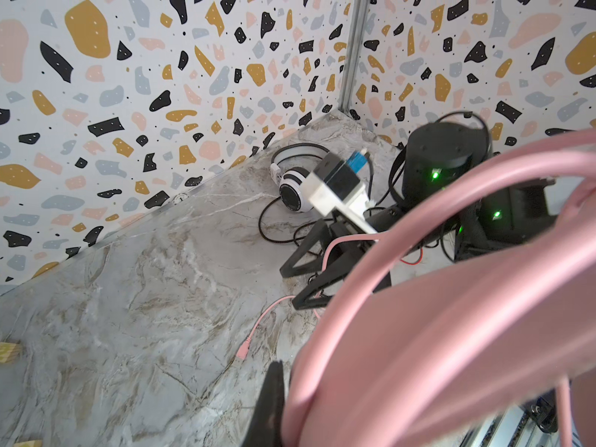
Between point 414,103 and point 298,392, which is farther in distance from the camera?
point 414,103

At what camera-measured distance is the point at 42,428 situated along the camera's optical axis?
1.223ft

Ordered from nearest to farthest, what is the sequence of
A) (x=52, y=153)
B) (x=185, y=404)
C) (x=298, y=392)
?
1. (x=298, y=392)
2. (x=185, y=404)
3. (x=52, y=153)

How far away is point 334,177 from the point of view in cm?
22.3

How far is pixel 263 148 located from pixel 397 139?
0.432m

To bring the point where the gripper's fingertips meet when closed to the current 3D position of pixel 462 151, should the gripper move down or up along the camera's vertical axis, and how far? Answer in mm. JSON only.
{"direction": "up", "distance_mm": 113}

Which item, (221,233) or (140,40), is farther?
(221,233)

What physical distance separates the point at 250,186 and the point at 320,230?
40.9cm

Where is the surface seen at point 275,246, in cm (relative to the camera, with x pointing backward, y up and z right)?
(-56.5, -5.1, -5.2)

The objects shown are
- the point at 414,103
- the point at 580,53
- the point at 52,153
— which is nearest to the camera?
the point at 52,153

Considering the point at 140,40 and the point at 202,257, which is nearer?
the point at 140,40

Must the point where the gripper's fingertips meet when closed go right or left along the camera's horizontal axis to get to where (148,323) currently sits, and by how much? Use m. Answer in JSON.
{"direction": "left", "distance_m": 0.281}

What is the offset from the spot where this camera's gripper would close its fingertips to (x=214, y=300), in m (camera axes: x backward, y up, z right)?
(-0.402, -0.089, -0.166)

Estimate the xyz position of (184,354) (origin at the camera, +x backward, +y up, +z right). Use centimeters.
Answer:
(-43.7, -21.9, -20.2)

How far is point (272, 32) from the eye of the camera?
586 mm

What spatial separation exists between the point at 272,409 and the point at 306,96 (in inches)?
31.95

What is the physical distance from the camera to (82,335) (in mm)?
449

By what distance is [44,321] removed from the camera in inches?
18.11

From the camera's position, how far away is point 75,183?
19.02 inches

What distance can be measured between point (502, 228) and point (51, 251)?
77.0 cm

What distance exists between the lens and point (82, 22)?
376mm

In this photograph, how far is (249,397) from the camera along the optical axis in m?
0.405

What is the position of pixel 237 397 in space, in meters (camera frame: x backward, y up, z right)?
(-0.404, -0.271, -0.101)

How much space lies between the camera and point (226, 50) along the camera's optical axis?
0.538 m

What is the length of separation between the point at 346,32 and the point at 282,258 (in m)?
0.629

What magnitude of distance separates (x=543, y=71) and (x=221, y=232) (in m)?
0.738

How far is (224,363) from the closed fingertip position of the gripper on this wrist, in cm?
40.5
